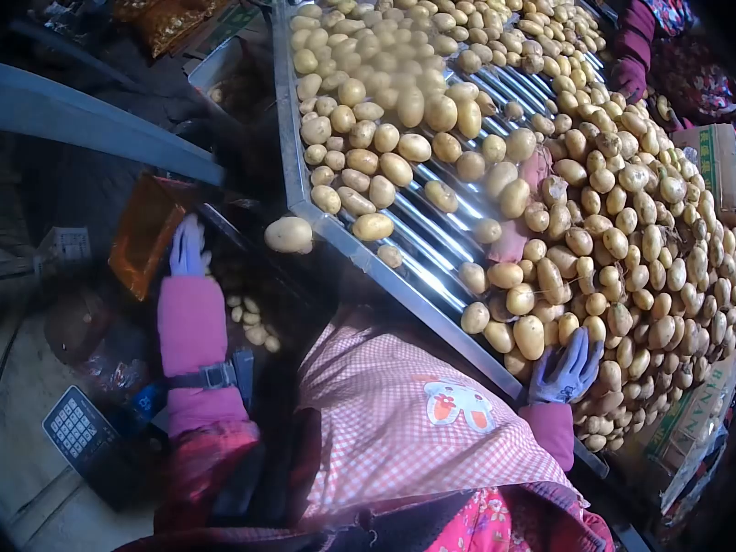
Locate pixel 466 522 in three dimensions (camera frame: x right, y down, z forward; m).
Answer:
(0.058, 0.138, 0.106)

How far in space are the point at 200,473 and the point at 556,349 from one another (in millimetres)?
503

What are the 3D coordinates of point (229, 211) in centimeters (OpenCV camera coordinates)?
(-38.0, -18.0, 70.1)

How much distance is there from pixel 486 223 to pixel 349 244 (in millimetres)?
200

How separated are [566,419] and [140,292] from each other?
1039 mm

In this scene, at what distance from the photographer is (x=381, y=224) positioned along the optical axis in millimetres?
393

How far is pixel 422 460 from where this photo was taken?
14.9 centimetres

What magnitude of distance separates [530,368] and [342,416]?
13.36 inches

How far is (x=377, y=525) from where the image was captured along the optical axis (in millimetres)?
97

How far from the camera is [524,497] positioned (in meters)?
0.108

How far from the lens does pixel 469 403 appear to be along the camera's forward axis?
23.0 centimetres

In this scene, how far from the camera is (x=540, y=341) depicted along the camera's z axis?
1.189 feet

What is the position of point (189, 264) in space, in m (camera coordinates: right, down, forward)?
(-0.225, -0.016, 0.307)

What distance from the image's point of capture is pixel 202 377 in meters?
0.295

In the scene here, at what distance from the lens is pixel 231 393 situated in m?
0.313

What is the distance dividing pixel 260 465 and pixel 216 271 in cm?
68.7

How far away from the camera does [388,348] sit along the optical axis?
40.1 cm
